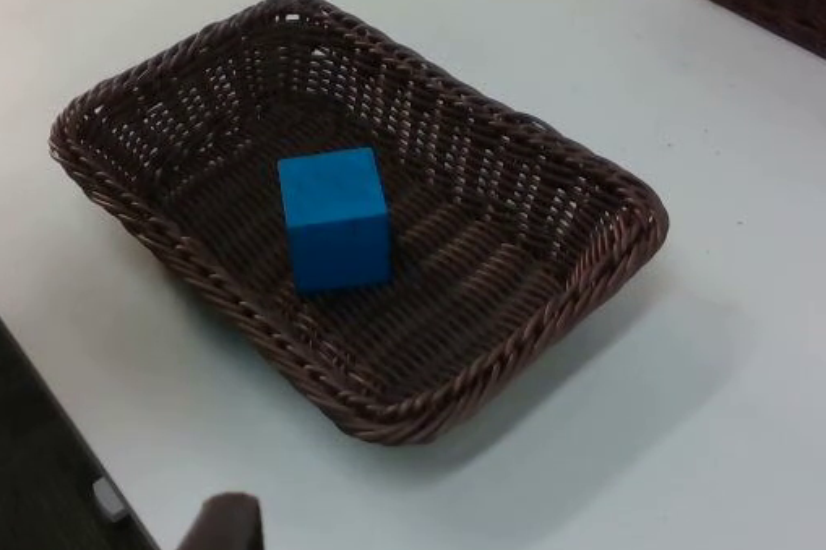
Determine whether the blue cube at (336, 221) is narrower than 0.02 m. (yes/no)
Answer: No
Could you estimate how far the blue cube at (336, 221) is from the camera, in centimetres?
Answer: Approximately 47 cm
